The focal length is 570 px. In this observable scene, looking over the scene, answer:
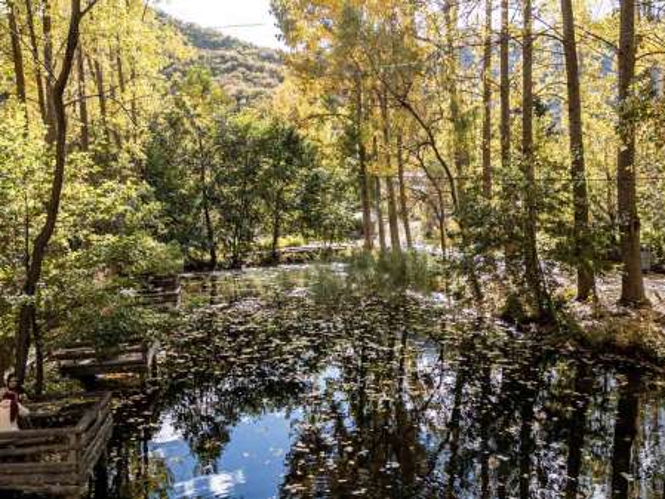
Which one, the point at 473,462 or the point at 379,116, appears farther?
the point at 379,116

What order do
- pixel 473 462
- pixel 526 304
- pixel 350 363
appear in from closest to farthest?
pixel 473 462
pixel 350 363
pixel 526 304

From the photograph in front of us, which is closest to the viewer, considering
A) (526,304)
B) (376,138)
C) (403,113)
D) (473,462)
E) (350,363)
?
(473,462)

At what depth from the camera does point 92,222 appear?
11.8 m

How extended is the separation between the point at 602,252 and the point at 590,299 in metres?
2.22

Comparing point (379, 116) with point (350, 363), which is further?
point (379, 116)

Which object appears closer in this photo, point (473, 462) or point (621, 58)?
point (473, 462)

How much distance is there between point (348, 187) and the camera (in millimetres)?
40767

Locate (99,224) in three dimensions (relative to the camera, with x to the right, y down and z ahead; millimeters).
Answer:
(-5539, -599, 13521)

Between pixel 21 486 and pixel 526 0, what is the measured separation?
15.9 m

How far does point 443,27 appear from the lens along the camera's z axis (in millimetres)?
19562

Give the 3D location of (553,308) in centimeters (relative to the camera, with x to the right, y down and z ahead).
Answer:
(561, 151, 1457)

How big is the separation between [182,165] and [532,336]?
26.3 meters

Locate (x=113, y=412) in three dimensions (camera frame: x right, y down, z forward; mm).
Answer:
(-4105, 3051, 10632)

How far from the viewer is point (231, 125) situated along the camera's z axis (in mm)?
36177

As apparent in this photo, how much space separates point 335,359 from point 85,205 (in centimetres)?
664

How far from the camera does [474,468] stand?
786 centimetres

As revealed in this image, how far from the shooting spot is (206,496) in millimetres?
7508

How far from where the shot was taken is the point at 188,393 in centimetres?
1175

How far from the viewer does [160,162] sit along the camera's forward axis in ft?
111

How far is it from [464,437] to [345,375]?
389 cm

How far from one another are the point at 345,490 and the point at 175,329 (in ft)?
37.1

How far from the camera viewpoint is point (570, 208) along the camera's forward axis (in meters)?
14.5
